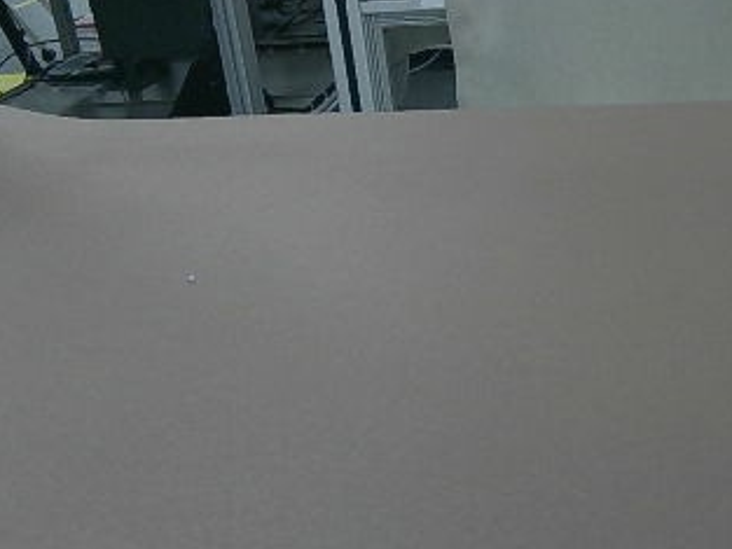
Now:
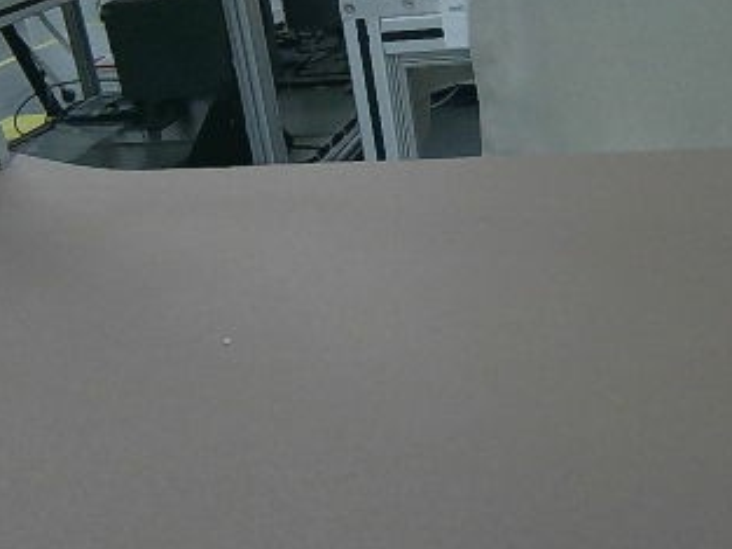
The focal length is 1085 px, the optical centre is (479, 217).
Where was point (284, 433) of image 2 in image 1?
[242, 364]
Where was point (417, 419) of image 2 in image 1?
[370, 351]
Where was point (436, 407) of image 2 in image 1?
[389, 341]
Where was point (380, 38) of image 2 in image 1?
out of view
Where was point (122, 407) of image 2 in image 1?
[88, 340]
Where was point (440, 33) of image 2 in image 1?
out of view
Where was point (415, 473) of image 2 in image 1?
[365, 399]
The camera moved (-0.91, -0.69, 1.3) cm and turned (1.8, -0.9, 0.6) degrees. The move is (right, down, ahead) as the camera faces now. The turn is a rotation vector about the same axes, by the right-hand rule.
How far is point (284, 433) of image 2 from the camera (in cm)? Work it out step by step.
In image 1: (242, 364)
Lens distortion: small
Corrected for the turn = (242, 364) rotated by (-1.8, 0.9, -0.6) degrees = (260, 401)
Shift in y = 401 - 433 = -32 px
Pixels from centre = 401 - 217 = 184 px
Depth = (focal length * move down - pixels from centre * move ahead) / shift = (1085 * (-0.69) - 184 * 1.3) / (-32) = (-748.65 - 239.2) / (-32) = -987.85 / (-32) = 30.9 cm
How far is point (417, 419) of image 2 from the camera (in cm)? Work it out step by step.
In image 1: (370, 351)
Lens distortion: small
Corrected for the turn = (370, 351) rotated by (-1.8, 0.9, -0.6) degrees = (388, 387)
Shift in y = 387 - 419 = -32 px
Pixels from centre = 387 - 217 = 170 px
Depth = (focal length * move down - pixels from centre * move ahead) / shift = (1085 * (-0.69) - 170 * 1.3) / (-32) = (-748.65 - 221) / (-32) = -969.65 / (-32) = 30.3 cm
